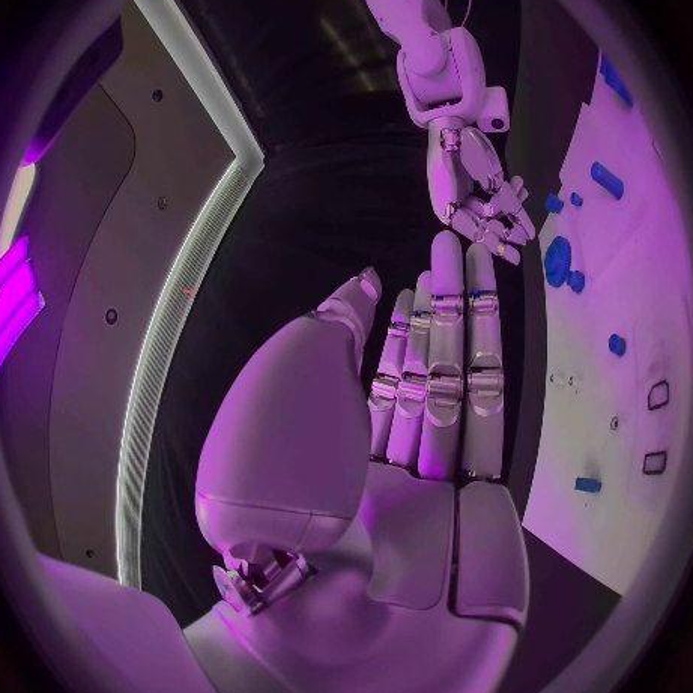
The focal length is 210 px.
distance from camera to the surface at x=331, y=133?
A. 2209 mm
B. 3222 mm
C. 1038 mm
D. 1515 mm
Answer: C.
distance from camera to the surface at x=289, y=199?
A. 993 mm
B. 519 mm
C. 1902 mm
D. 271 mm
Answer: A.
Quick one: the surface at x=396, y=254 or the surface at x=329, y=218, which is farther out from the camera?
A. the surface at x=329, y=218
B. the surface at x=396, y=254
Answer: A.
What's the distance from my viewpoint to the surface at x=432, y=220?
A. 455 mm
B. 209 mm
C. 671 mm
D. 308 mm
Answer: C.
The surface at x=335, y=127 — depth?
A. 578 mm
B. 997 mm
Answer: B.
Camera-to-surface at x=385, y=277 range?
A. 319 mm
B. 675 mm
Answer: B.
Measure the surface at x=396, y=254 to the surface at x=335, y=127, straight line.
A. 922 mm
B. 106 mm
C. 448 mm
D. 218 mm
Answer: A.
